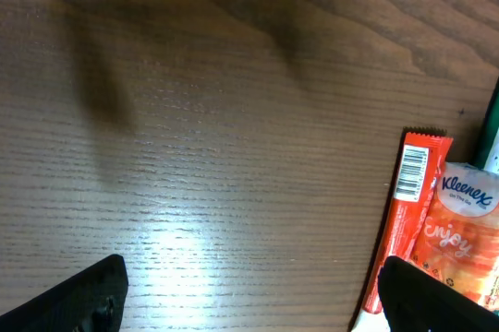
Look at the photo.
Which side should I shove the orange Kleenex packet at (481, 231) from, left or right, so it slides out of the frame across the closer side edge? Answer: left
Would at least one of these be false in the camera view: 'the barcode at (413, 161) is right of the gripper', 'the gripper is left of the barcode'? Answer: no
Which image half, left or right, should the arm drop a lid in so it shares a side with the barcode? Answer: right
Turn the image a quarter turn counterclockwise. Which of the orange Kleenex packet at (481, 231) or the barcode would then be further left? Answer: the barcode
